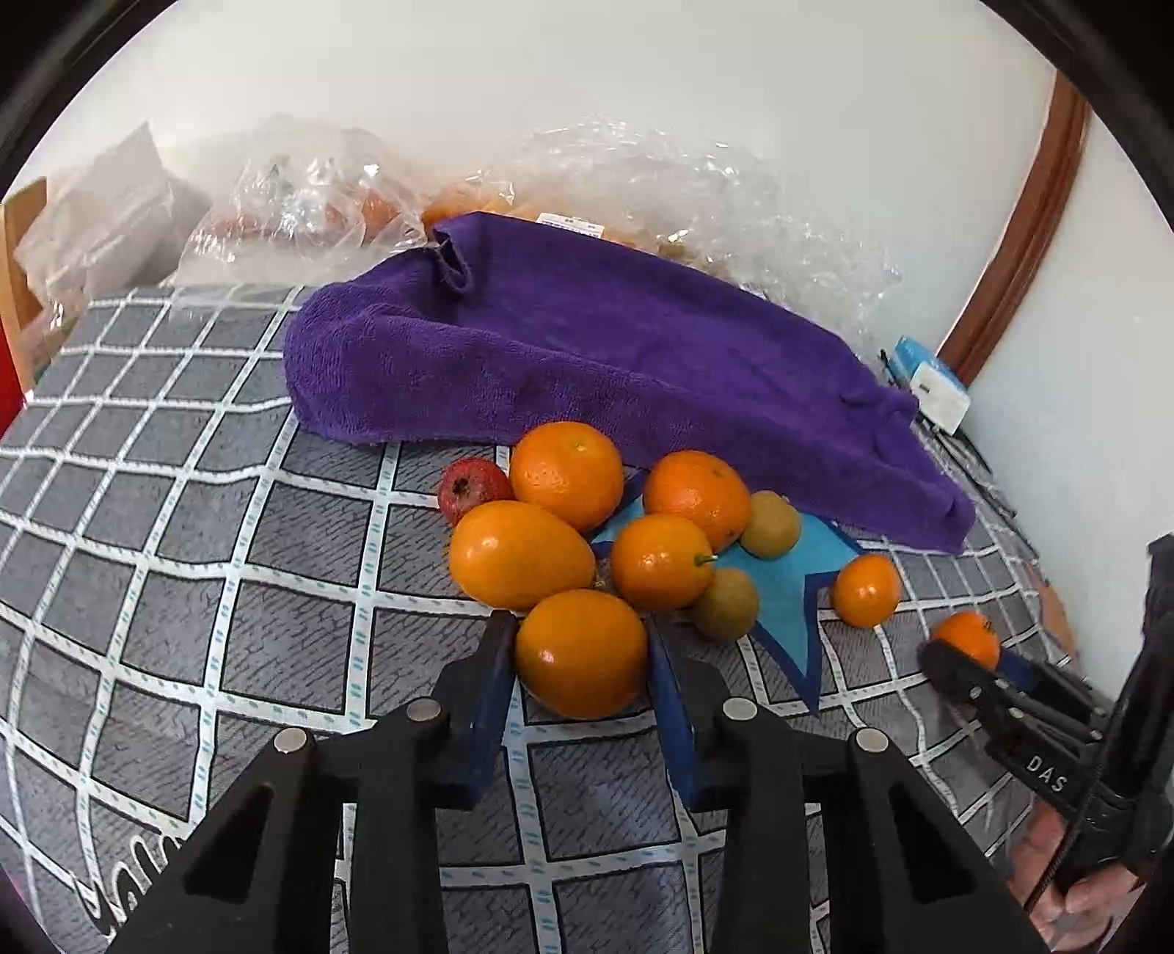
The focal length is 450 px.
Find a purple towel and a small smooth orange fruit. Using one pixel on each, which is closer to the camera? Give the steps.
Purple towel: pixel (376, 362), depth ≈ 13.6 cm
Small smooth orange fruit: pixel (580, 650), depth ≈ 9.9 cm
Compare the depths: 9.9 < 13.6
Closer: small smooth orange fruit
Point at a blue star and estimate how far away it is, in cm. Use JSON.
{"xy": [789, 584], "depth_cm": 17.2}
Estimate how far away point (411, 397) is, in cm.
14.6
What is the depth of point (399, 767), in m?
0.060
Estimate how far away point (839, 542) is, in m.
0.200
